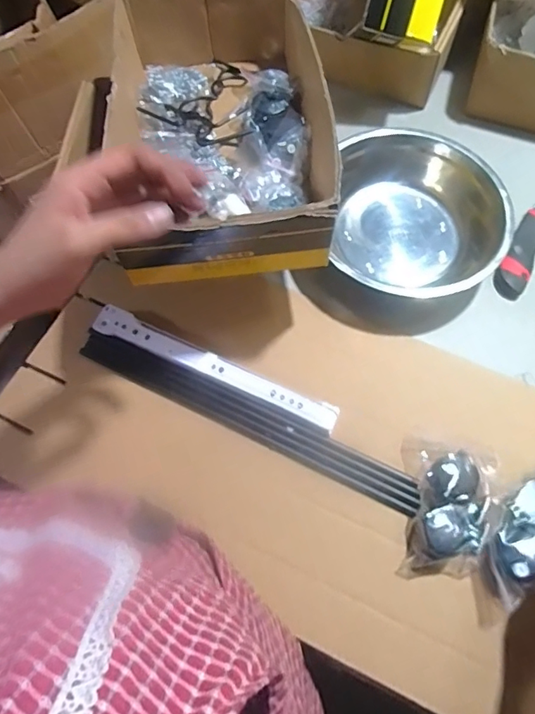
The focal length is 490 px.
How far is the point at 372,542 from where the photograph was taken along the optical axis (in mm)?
528

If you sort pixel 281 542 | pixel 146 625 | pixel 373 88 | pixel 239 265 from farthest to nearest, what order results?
pixel 373 88 > pixel 281 542 > pixel 239 265 > pixel 146 625

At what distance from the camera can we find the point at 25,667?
0.754 ft

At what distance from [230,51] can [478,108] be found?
38.2cm

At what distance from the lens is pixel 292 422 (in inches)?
21.67

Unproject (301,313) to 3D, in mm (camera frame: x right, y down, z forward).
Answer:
(43, -57, 601)

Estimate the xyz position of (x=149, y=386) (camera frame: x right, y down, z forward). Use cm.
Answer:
(-13.3, 2.8, 58.5)

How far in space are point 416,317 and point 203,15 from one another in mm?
462

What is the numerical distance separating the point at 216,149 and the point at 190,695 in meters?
0.486

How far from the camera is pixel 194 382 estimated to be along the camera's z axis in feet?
1.872

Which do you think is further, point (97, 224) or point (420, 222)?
point (420, 222)

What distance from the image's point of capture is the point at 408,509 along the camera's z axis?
20.77 inches

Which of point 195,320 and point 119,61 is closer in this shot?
point 119,61

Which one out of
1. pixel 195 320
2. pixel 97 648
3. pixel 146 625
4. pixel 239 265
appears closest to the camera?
pixel 97 648

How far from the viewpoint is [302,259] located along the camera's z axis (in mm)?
494

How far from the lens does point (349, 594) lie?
1.700 ft

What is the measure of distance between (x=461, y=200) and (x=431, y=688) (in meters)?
0.496

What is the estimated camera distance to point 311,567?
0.532 m

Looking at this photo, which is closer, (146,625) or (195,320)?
(146,625)

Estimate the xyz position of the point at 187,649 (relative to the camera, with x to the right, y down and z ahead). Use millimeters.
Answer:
(-39, 140, 279)

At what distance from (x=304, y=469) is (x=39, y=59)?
0.603m

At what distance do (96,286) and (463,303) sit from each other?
468 mm

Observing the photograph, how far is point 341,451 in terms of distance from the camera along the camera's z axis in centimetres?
54.8
